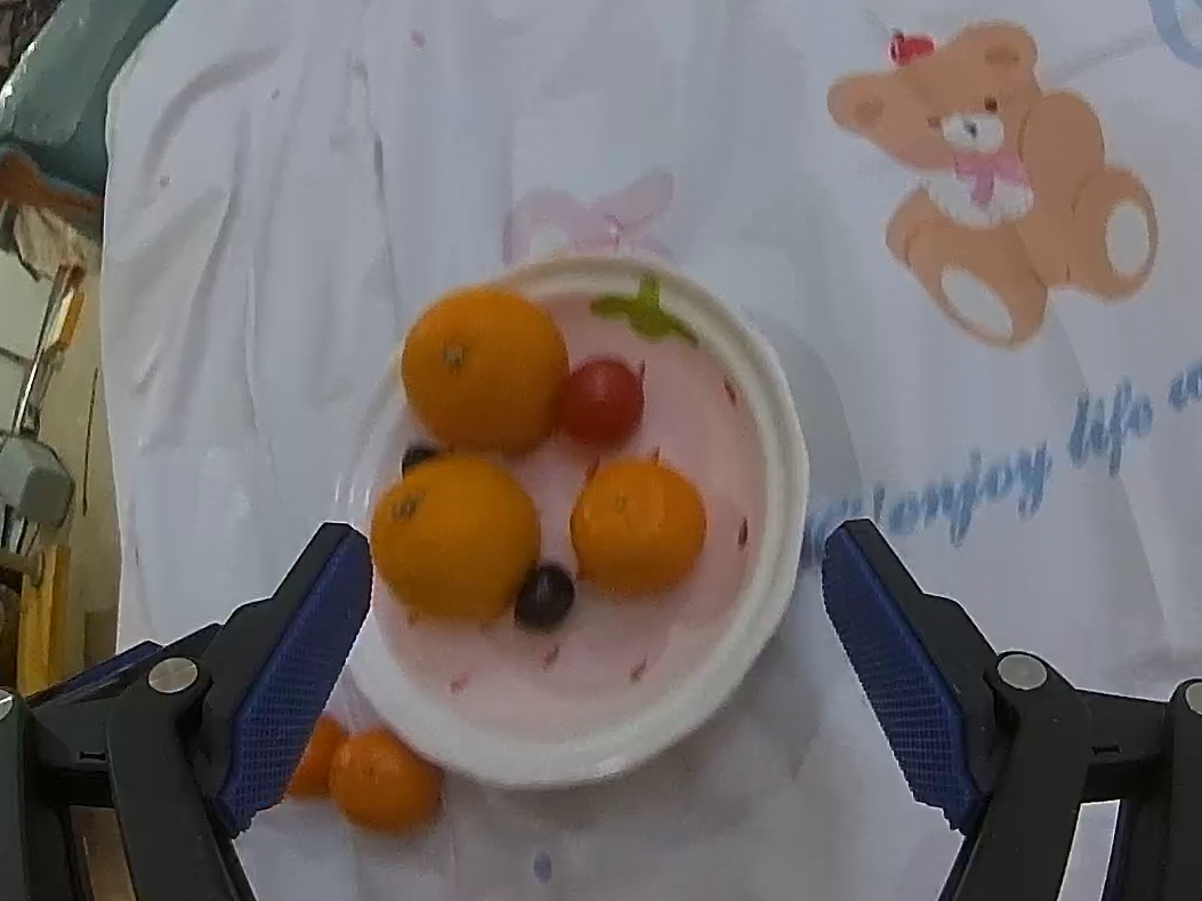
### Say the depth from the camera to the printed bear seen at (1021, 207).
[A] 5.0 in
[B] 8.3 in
B

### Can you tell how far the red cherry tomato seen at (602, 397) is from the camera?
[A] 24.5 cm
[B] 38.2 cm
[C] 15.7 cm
A

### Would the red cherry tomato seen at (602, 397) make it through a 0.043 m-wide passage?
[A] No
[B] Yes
B

